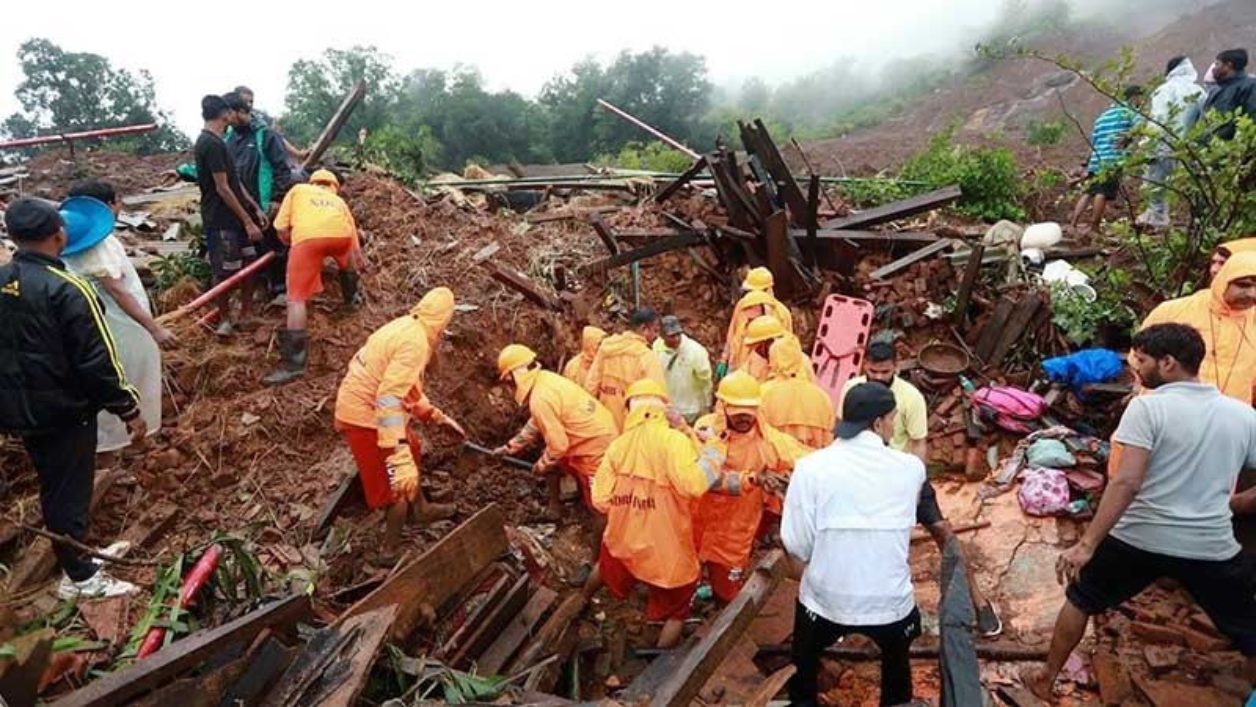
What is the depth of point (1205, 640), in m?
4.004
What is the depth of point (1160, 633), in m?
4.094
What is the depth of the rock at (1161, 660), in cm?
396.7
